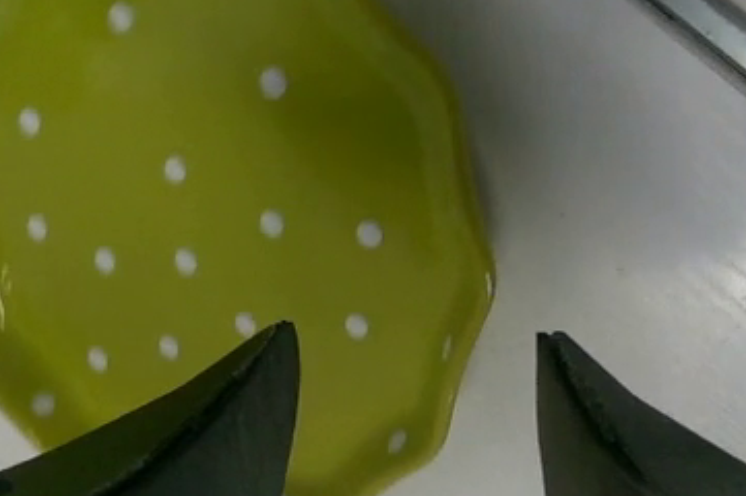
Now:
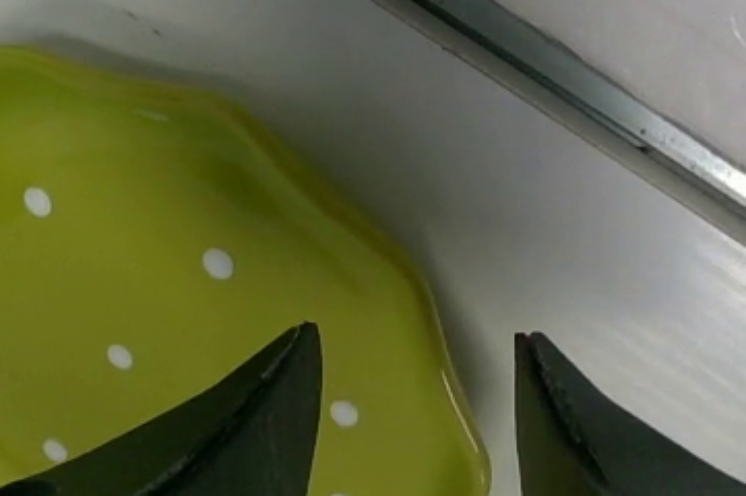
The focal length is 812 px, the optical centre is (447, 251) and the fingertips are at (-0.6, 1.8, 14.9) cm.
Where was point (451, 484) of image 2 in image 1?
[458, 302]
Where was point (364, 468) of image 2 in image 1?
[381, 292]
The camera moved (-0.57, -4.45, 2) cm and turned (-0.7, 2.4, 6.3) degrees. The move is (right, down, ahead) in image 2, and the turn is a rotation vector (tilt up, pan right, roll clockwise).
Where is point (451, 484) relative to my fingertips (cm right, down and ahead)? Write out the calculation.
In image 1: (458, 302)
Lens distortion: small
Without the rotation = (458, 302) rotated by (0.7, -2.4, -6.3) degrees = (429, 292)
Parallax in y = 292 - 484 = -192 px
Pixels from centre = 292 - 251 = 41 px
Depth = (focal length * move down - pixels from centre * move ahead) / parallax = (812 * (-4.45) - 41 * 2) / (-192) = (-3613.4 - 82) / (-192) = -3695.4 / (-192) = 19.2 cm
Right of the camera = (x - centre x) * depth / focal length = (451 - 447) * 19.2 / 812 = 0.1 cm
Down from the camera = (y - centre y) * depth / focal length = (484 - 251) * 19.2 / 812 = 5.5 cm
Offset = (right, down, depth) - fingertips = (0.1, 5.5, 19.2) - (-0.6, 1.8, 14.9) = (0.7, 3.7, 4.3) cm
Between the fingers? no
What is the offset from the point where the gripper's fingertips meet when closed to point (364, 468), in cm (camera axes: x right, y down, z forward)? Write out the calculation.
In image 1: (381, 292)
Lens distortion: small
Without the rotation = (381, 292) rotated by (0.7, -2.4, -6.3) degrees = (351, 291)
Parallax in y = 291 - 468 = -177 px
Pixels from centre = 291 - 251 = 40 px
Depth = (focal length * move down - pixels from centre * move ahead) / parallax = (812 * (-4.45) - 40 * 2) / (-177) = (-3613.4 - 80) / (-177) = -3693.4 / (-177) = 20.9 cm
Right of the camera = (x - centre x) * depth / focal length = (364 - 447) * 20.9 / 812 = -2.1 cm
Down from the camera = (y - centre y) * depth / focal length = (468 - 251) * 20.9 / 812 = 5.6 cm
Offset = (right, down, depth) - fingertips = (-2.1, 5.6, 20.9) - (-0.6, 1.8, 14.9) = (-1.5, 3.8, 6.0) cm
Between the fingers? no
